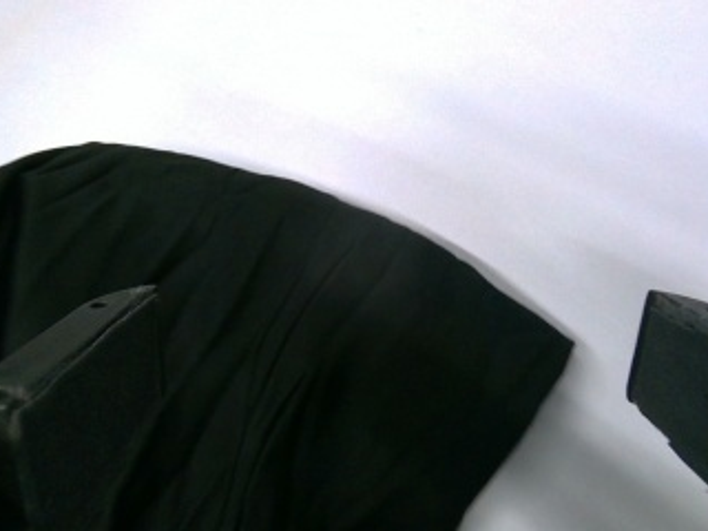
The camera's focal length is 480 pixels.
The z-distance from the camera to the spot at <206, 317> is 17.9 centimeters.
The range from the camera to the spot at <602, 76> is 16.8 centimeters.
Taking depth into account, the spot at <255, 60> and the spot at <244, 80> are 1.2 centimeters apart.
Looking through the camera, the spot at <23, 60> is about 29.3 centimeters away.
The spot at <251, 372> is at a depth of 16.6 centimeters.
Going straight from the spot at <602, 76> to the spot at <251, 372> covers 16.0 centimeters.
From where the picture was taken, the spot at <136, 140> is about 23.3 centimeters away.
